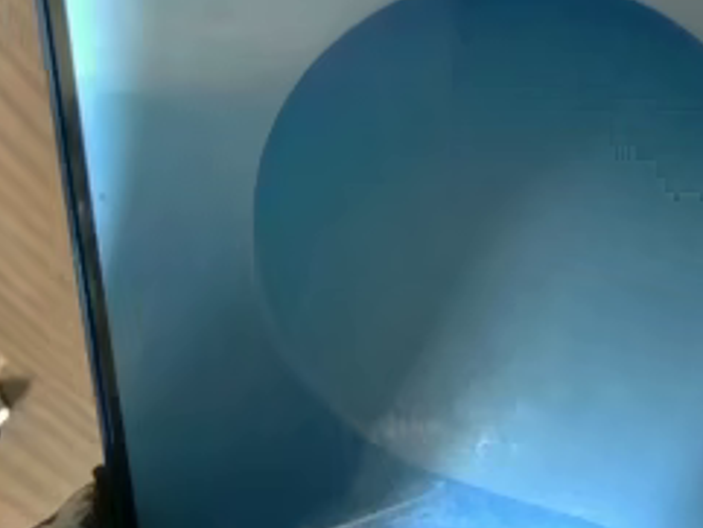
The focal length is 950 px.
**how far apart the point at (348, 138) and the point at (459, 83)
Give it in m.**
0.010 m.

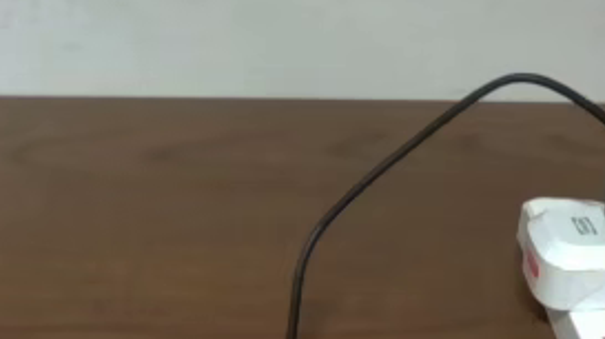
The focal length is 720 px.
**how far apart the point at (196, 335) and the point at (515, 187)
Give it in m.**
0.246 m.

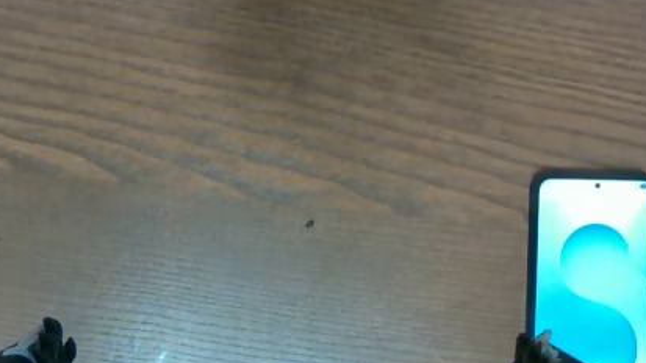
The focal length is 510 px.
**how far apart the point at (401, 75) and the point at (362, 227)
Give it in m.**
0.093 m.

